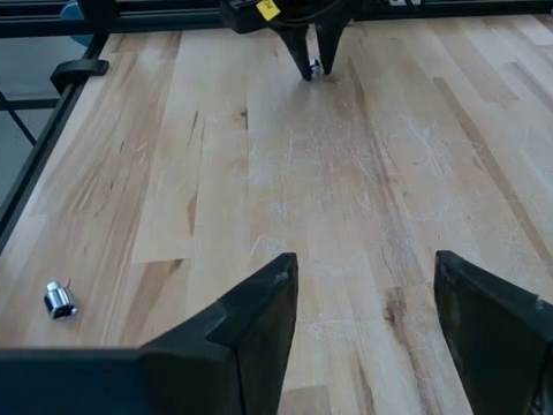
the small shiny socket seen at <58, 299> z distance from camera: 9.8 inches.
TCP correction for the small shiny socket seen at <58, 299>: Left 7.7 inches, then down 3.5 inches.
